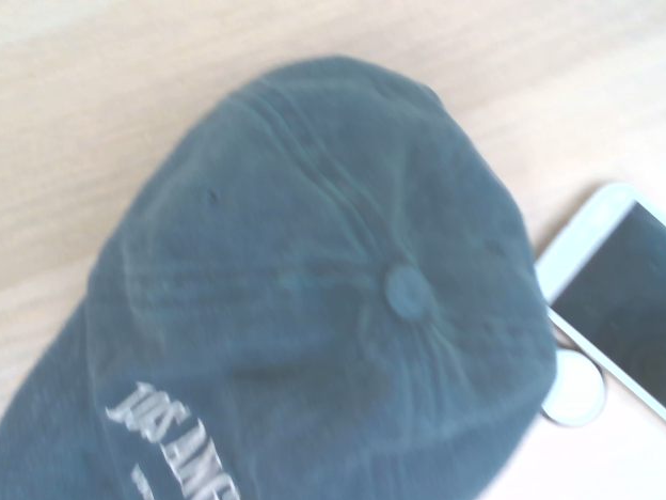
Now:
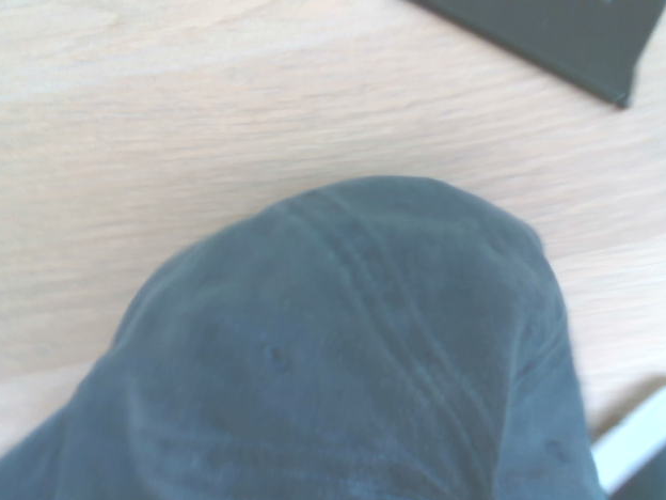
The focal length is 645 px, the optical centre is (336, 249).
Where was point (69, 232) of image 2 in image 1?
[93, 138]
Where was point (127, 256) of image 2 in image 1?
[141, 151]
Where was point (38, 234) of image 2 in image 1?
[69, 143]
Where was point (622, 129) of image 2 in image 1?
out of view
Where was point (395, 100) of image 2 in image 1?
out of view
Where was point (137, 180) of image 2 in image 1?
[138, 87]
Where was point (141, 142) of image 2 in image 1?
[136, 56]
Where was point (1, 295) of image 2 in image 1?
[49, 195]
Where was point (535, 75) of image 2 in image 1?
out of view
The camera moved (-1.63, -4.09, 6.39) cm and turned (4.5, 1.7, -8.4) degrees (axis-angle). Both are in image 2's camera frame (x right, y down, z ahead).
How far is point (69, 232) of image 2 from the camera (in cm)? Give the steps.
Match in image 1: (93, 138)
Lens distortion: small
With the camera's turn undone = (93, 138) rotated by (-4.5, -1.7, 8.4) degrees = (89, 153)
Shift in y = 153 − 232 = -79 px
Pixels from centre = 153 − 249 = -96 px
Depth = (focal length × move down − pixels from centre × move ahead) / shift = (645 × (-4.09) − (-96) × 6.39) / (-79) = (-2638.05 − (-613.44)) / (-79) = -2024.61 / (-79) = 25.6 cm
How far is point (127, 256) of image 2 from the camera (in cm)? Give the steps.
Match in image 1: (141, 151)
Lens distortion: small
With the camera's turn undone = (141, 151) rotated by (-4.5, -1.7, 8.4) degrees = (135, 173)
Shift in y = 173 − 256 = -83 px
Pixels from centre = 173 − 249 = -76 px
Depth = (focal length × move down − pixels from centre × move ahead) / shift = (645 × (-4.09) − (-76) × 6.39) / (-83) = (-2638.05 − (-485.64)) / (-83) = -2152.41 / (-83) = 25.9 cm
